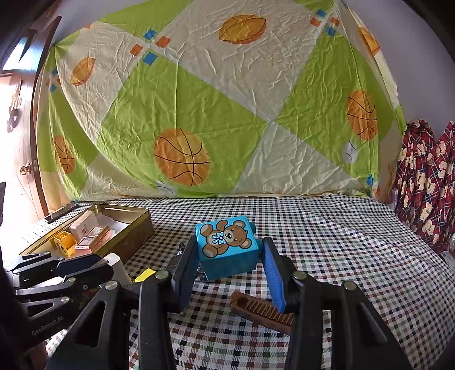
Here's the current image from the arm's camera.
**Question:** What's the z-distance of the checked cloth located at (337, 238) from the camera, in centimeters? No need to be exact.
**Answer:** roughly 28 cm

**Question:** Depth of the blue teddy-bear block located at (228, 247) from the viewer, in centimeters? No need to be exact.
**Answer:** roughly 11 cm

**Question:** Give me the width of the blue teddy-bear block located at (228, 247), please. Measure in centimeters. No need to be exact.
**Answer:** roughly 4 cm

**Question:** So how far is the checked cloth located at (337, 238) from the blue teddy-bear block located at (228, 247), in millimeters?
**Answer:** roughly 277 mm

